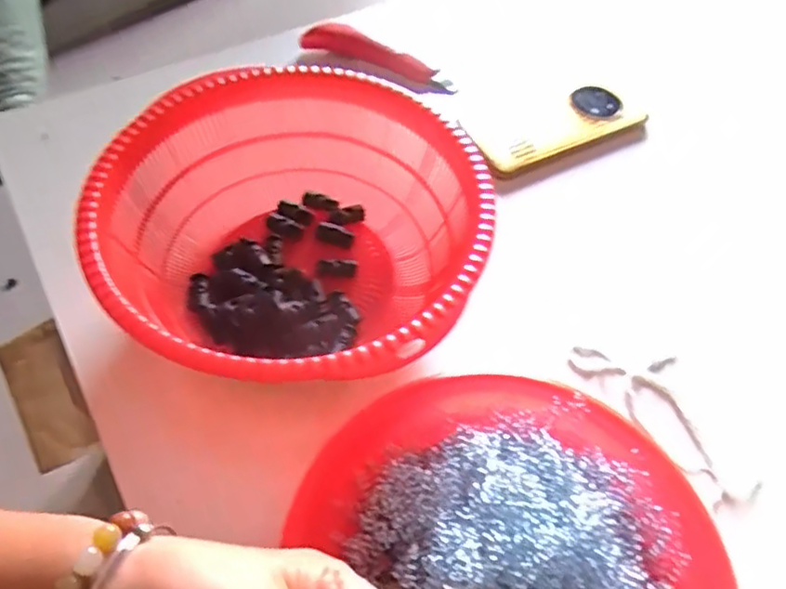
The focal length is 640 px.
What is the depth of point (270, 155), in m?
0.36
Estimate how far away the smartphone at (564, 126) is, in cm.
55.0
